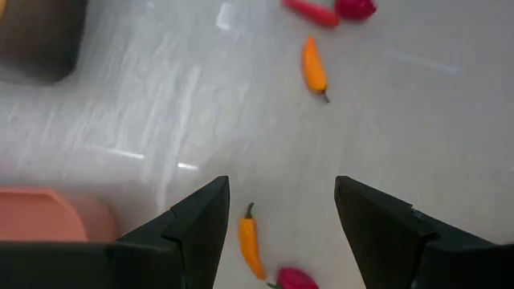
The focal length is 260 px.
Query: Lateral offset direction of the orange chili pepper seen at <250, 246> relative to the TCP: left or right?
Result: left
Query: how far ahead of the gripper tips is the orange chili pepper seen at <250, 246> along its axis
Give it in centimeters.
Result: 7.4
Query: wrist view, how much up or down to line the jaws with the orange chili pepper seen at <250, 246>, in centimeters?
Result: down: 9.1
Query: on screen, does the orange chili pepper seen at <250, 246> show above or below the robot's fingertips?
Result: below
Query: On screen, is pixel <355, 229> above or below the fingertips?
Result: below
